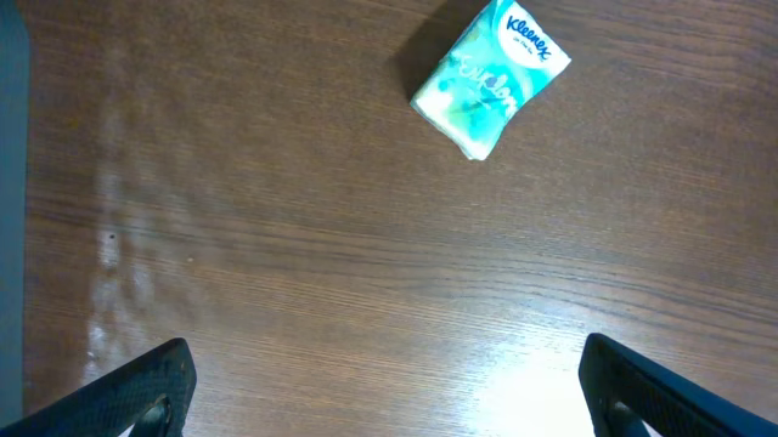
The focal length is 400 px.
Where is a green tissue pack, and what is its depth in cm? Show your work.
Location: (489, 74)
Edges: (441, 131), (536, 24)
Size in the image = sqrt((536 - 441)^2 + (131 - 24)^2) = 143 px
True size ≈ 7.4 cm
Distance from the camera = focal length * true size / size in the image = 400 * 7.4 / 143 = 20.7 cm
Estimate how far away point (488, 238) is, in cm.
26.3
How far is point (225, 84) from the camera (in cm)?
23.5
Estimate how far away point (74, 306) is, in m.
0.265
